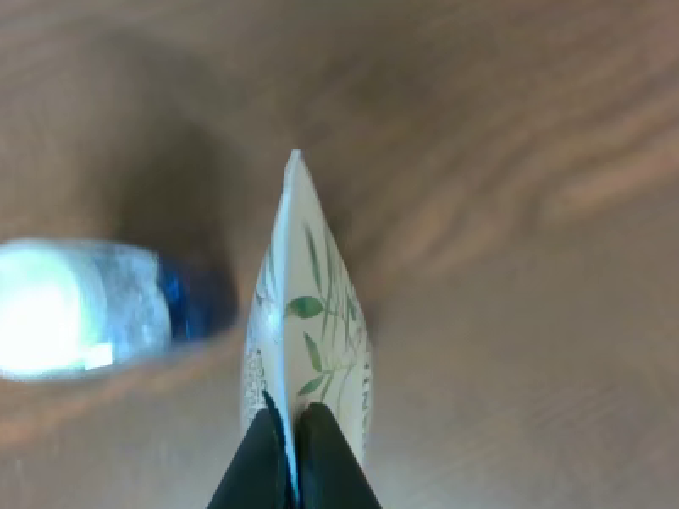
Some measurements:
I want the one farther from the camera, the surface at (483, 433) or the surface at (154, 327). surface at (483, 433)
How far off is the surface at (341, 90) from whoever took this picture in inches? Just the number. 11.7
I want to know how far the surface at (595, 410) is from the camera. Report lengths in inches. Just the number. 10.7
From the camera, how far is the surface at (598, 347) in inches? Just the number. 10.9
The surface at (595, 410) from the surface at (483, 433), distance in inches? Just the number. 2.1
How far from the camera would you say the surface at (195, 332) is in inches? Just the number. 11.2
Guess how far the surface at (369, 163) is from the lens. Report lengths in inches. Just the number. 11.5
